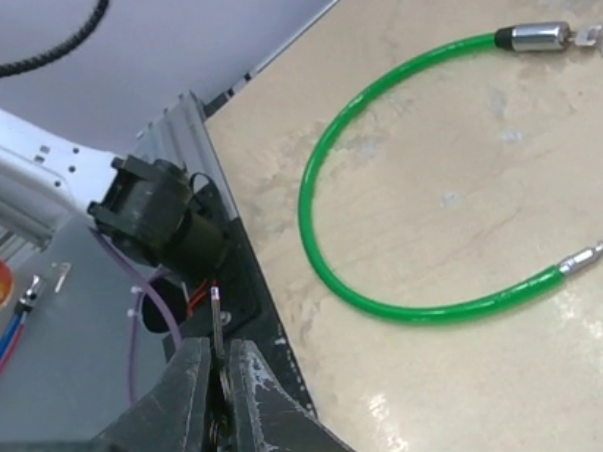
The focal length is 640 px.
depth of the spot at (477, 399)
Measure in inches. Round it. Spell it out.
seventeen inches
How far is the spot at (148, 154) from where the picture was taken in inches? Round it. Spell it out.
thirty-three inches
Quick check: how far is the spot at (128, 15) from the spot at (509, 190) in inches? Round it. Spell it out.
twenty inches
